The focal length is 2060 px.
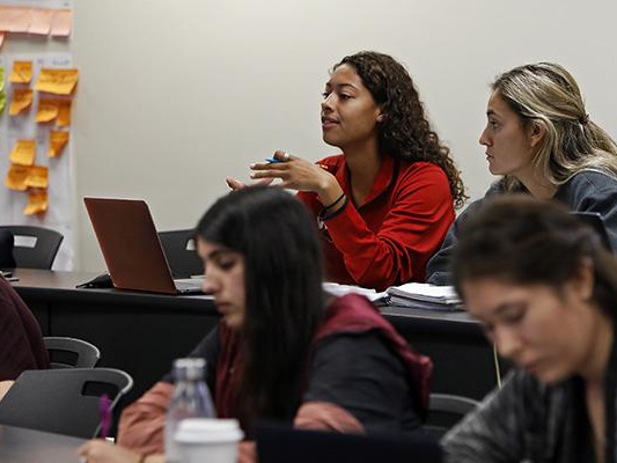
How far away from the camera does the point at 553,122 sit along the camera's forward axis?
565cm

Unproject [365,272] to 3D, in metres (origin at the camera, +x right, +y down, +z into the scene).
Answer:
(0.16, 0.12, 5.92)

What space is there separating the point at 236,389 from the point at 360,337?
403mm

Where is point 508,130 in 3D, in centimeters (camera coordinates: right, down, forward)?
(55, -28, 571)

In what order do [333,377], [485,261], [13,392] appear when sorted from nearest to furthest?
[485,261], [333,377], [13,392]

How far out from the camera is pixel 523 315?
2.41 metres

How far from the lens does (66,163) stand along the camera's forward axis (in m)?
9.23

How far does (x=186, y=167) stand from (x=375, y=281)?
2.75 meters

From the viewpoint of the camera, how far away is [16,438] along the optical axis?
3556 millimetres

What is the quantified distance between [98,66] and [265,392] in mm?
5909

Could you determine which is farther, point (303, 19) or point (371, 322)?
point (303, 19)

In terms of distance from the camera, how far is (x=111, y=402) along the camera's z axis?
3.75 metres

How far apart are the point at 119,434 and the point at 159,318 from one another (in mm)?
2357

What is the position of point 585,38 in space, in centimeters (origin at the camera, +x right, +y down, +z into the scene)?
(92, -64, 690)

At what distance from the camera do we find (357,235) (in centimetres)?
587

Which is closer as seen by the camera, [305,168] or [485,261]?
[485,261]

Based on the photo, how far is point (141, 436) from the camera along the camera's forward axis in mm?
3512

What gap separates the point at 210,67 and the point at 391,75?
2084 millimetres

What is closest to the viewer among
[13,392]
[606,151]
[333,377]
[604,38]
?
[333,377]

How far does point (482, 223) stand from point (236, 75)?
5897 mm

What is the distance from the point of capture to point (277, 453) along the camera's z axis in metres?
2.46

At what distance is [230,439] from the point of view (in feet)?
7.74

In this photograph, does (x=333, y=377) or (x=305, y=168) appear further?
(x=305, y=168)
